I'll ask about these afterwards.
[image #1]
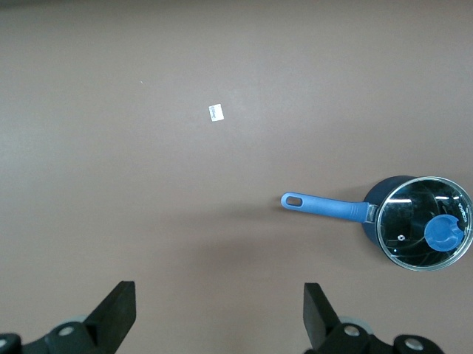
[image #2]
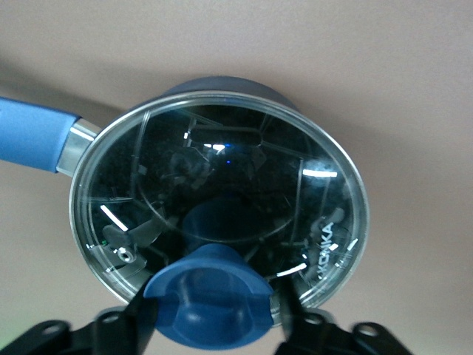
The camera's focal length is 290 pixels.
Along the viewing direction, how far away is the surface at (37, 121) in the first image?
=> 0.584 meters
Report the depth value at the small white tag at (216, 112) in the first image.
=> 0.573 meters
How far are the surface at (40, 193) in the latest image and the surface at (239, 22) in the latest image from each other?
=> 0.228 meters
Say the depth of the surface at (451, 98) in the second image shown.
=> 0.221 meters
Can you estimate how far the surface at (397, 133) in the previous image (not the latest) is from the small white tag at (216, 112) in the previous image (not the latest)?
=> 0.364 meters
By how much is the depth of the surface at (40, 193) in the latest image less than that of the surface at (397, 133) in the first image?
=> 0.308 meters
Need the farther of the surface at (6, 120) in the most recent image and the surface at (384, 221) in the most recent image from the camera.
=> The surface at (384, 221) in the most recent image
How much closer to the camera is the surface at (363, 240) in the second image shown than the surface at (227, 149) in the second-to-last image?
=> 0.404 meters
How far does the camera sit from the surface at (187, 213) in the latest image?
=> 0.189 meters
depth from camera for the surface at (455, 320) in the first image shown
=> 0.612 meters
